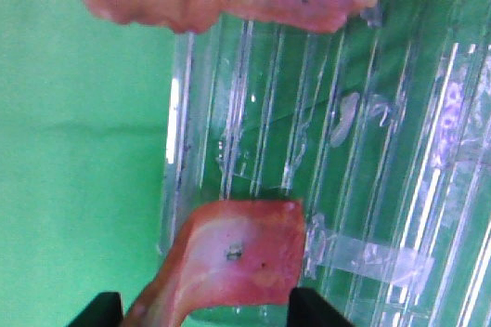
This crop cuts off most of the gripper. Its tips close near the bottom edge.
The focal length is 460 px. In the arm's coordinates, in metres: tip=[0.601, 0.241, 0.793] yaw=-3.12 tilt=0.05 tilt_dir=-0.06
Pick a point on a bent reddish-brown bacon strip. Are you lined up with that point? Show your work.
Bent reddish-brown bacon strip: pixel (232, 261)
Going straight down, the gripper lands at: (207, 242)
Offset right in the image ~ 0.010 m
Offset up in the image ~ -0.010 m
Image right, in the arm's axes = (cos(yaw), sin(yaw)) = (cos(-3.12), sin(-3.12)) = (-1.000, -0.022)
Image up, in the arm's axes = (-sin(yaw), cos(yaw)) = (0.022, -1.000)
Move = offset right * image right + offset up * image up = 0.010 * (-1.000, -0.022) + (-0.010) * (0.022, -1.000) = (-0.010, 0.010) m
Goal = tip + move = (0.601, 0.241) + (-0.010, 0.010) = (0.591, 0.251) m
Distance to move = sqrt((-0.010)**2 + 0.010**2) = 0.014 m
Lined up (within 0.02 m)? 0.014 < 0.02, so yes
